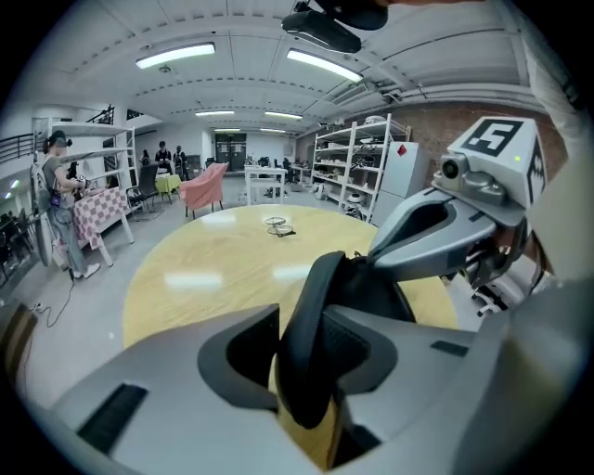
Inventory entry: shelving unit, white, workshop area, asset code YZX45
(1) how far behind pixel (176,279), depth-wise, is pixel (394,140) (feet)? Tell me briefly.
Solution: The depth gap between pixel (176,279) and the farther pixel (394,140) is 6.6 ft.
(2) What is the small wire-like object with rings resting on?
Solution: It is resting on the round yellowish wooden table.
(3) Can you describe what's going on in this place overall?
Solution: This is a large indoor workspace with a white ceiling, bright strip lights and shelving units, seen through a wide fisheye lens. Gray and black gripper parts fill the foreground in front of a round wooden table. Several people are in the background, including one standing at the left by a table with a checkered cloth.
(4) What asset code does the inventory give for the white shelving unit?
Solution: The inventory gives the asset code YZX45 for the white shelving unit.
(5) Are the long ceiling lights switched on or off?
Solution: The long ceiling lights are switched on.
